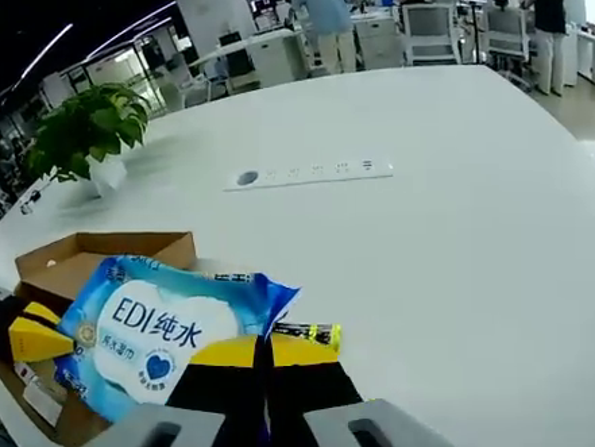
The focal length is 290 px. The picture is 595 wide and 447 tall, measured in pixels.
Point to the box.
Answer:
[99, 253]

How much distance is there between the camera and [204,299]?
0.481ft

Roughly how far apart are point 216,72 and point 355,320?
4.74 metres

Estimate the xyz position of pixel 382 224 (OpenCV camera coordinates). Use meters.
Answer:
(0.107, 0.002, 0.348)

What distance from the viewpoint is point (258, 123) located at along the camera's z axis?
0.69 metres

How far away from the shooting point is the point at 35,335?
113mm

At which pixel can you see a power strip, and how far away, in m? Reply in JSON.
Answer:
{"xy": [310, 172], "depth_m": 0.470}

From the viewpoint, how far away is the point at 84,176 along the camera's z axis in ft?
1.66

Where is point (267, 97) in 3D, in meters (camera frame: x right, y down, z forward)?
(-0.088, -0.399, 0.840)

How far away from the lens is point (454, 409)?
0.17 meters

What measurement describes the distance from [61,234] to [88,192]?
0.646 feet

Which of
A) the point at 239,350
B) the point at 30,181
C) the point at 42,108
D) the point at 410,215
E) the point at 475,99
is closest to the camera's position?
the point at 239,350

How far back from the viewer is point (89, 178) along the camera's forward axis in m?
0.52

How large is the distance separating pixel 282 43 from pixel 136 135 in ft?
8.52

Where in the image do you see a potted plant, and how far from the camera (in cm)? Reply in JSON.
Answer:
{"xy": [93, 127], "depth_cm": 52.1}

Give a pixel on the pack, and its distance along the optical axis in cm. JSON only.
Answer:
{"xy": [162, 323], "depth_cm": 14.1}

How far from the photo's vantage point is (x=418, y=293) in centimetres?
26.8

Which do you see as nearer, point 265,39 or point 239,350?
point 239,350

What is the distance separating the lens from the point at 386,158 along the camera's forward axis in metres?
0.45

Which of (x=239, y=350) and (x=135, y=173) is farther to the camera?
(x=135, y=173)

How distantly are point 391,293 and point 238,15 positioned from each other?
5.71 m
